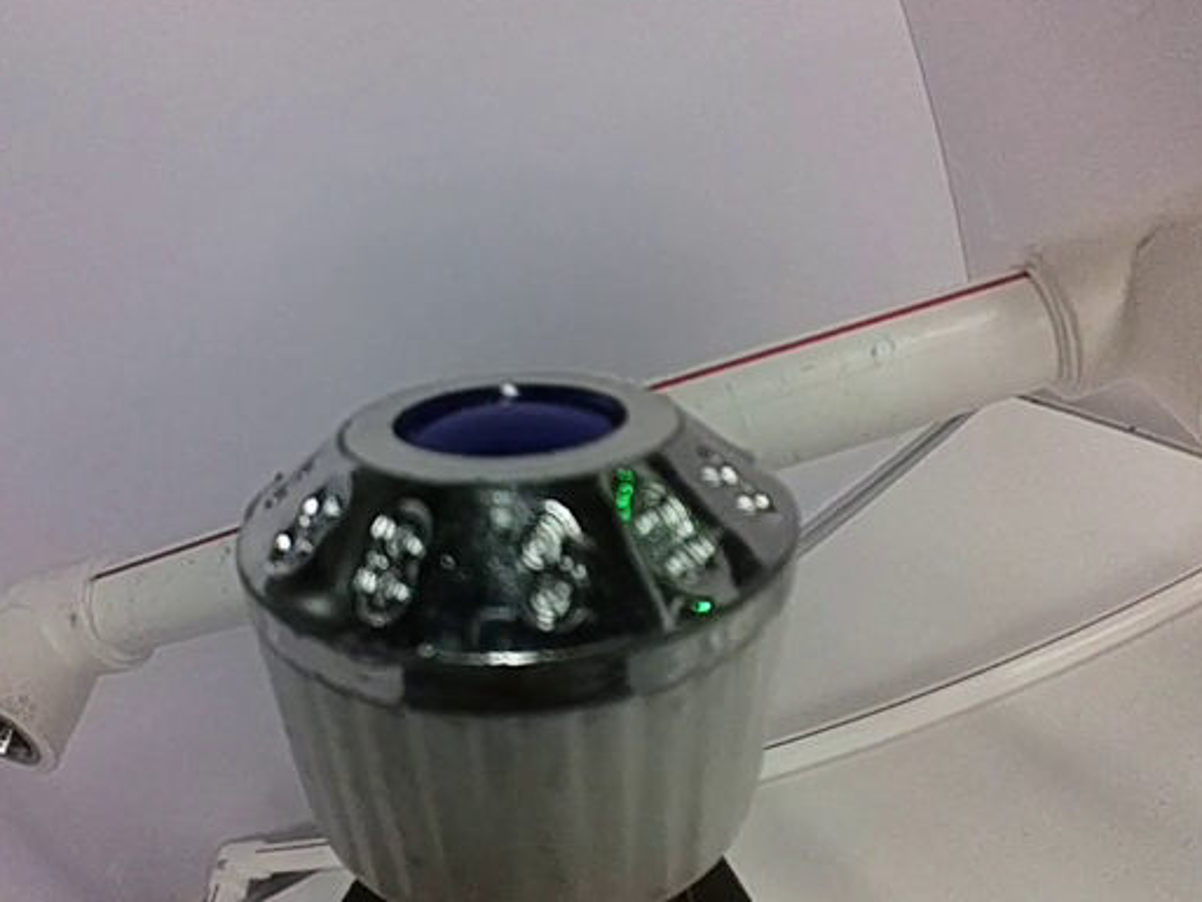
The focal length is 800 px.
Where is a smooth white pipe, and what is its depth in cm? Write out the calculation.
Pixel: (800, 399)
Edge pixels: (845, 325), (879, 438)
Span in pixels = sqrt((879 - 845)**2 + (438 - 325)**2) = 118 px
Real span ~ 2.1 cm
Depth = focal length * real span / span in pixels = 800 * 2.1 / 118 = 14.2 cm
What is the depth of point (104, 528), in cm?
48.6
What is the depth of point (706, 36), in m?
0.57
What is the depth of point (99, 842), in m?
0.53
